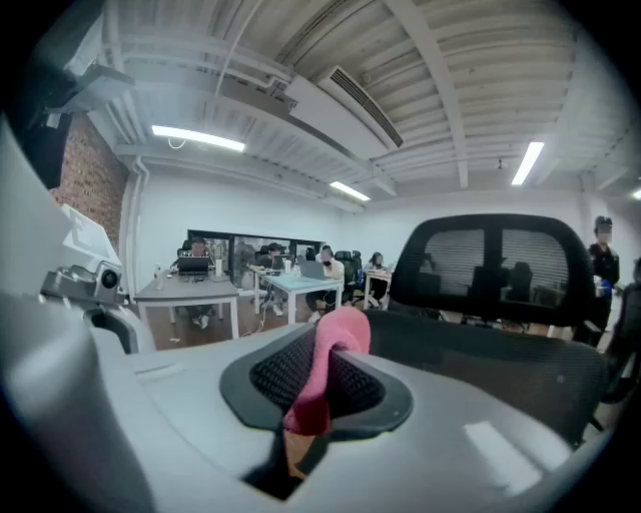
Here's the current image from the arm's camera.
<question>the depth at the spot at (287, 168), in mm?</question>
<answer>3236 millimetres or so.</answer>
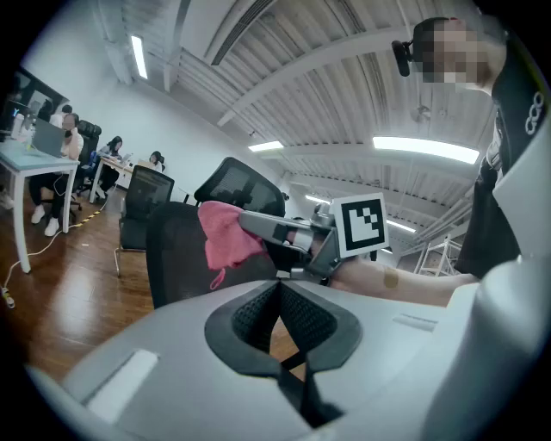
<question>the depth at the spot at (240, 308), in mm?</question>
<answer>64 millimetres or so.</answer>
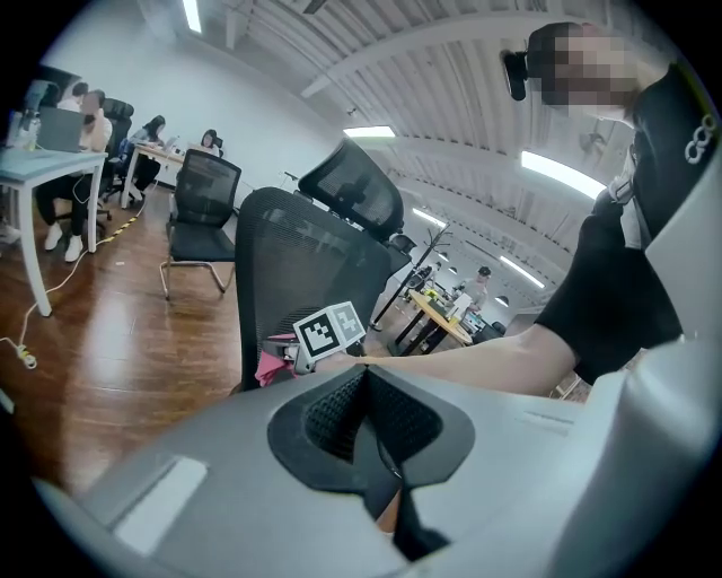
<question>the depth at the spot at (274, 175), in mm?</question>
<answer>2715 millimetres or so.</answer>
